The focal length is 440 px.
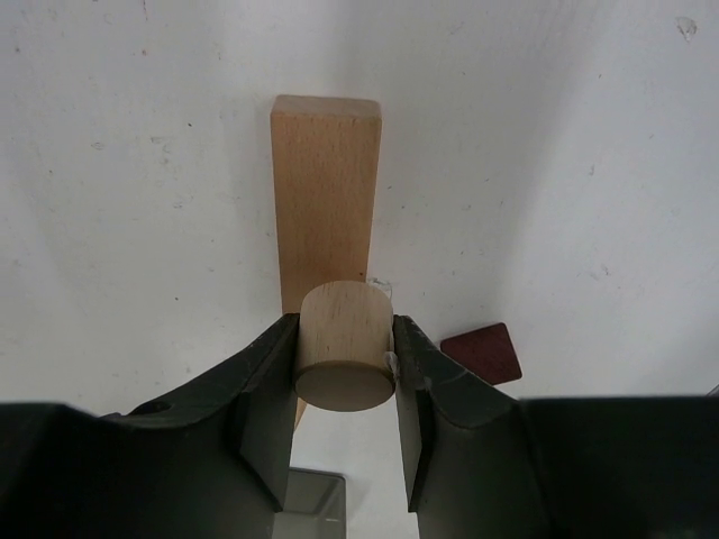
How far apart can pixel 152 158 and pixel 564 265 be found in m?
0.149

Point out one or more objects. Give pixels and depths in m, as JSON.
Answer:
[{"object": "tan cylinder", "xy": [343, 348], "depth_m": 0.117}, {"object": "pale plank", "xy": [326, 190], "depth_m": 0.129}, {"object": "counter", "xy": [583, 168], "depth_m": 0.140}]

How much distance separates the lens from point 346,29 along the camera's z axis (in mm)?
113

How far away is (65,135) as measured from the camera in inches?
5.17

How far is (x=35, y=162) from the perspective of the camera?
0.137 meters

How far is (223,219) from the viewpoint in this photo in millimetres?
152

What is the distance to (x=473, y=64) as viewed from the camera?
0.119 m

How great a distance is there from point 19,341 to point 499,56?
0.730ft

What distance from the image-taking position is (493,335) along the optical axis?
186 millimetres

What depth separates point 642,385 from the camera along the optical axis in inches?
8.58

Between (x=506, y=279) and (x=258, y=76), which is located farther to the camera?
(x=506, y=279)

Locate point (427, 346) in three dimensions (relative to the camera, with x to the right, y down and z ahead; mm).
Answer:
(16, 18, 110)

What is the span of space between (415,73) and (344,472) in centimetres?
24.0

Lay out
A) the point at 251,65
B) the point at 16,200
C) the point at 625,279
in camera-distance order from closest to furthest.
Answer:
the point at 251,65, the point at 16,200, the point at 625,279

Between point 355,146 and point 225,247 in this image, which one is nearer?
point 355,146

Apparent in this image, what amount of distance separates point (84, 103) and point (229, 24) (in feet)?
0.164

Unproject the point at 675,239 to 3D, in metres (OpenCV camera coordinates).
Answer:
(0.114, -0.013, 0.159)

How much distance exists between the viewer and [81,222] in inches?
5.99
